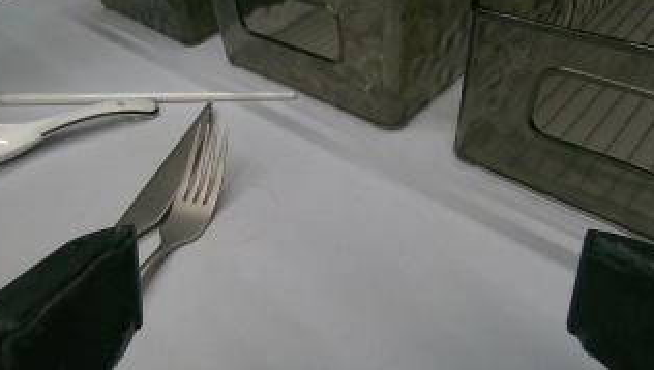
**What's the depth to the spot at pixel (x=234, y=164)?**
Roughly 24.1 centimeters.

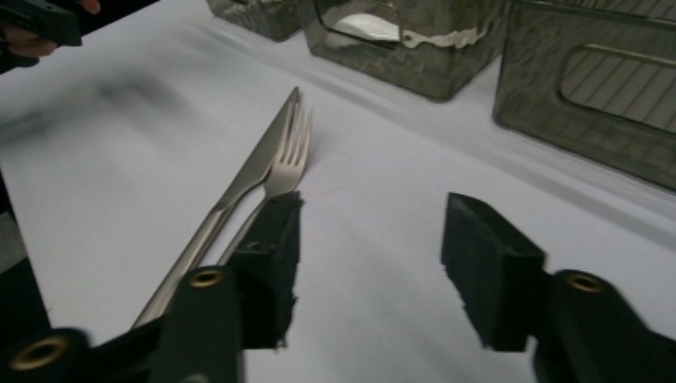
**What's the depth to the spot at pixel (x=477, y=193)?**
Roughly 18.5 centimeters.

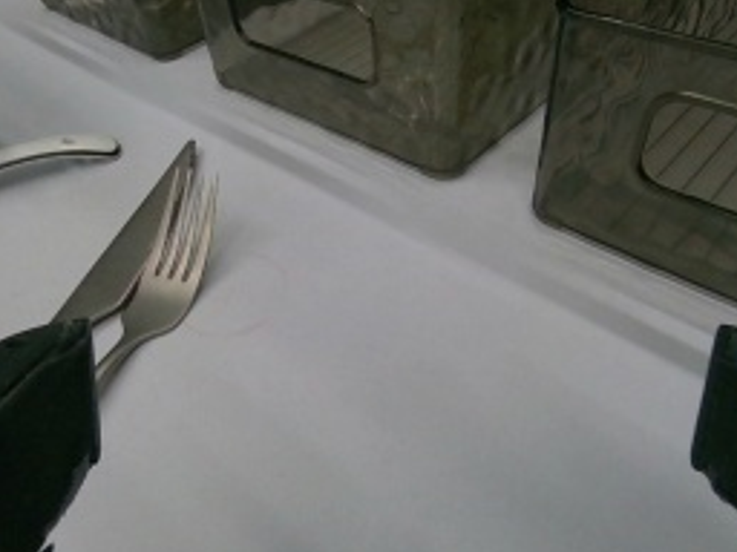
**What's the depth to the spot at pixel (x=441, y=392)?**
Roughly 18.0 centimeters.

